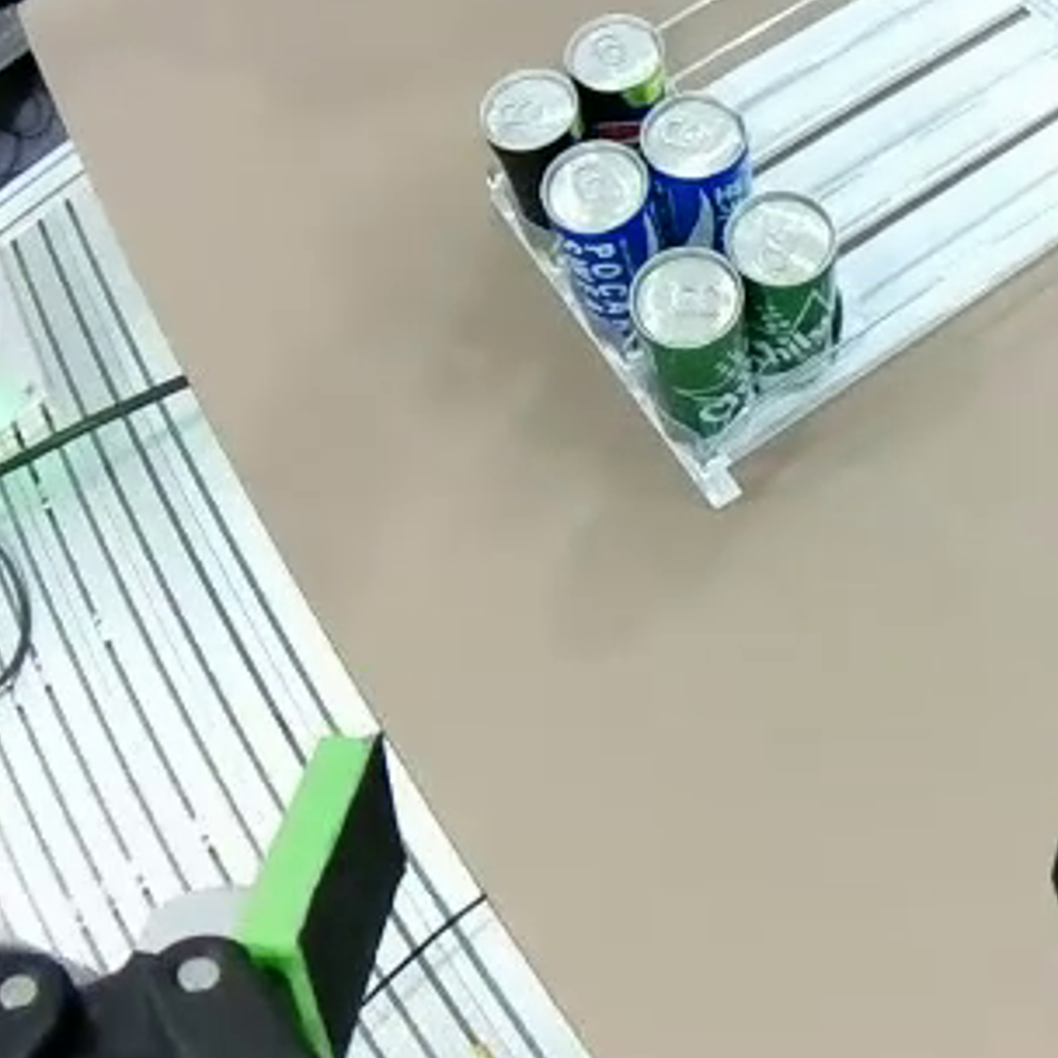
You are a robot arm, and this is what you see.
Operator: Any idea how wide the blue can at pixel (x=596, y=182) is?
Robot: About 49 mm.
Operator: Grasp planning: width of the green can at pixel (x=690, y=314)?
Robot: About 48 mm.
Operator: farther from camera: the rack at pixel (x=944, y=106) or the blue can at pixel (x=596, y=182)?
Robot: The rack.
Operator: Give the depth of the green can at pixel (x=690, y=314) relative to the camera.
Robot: About 562 mm.
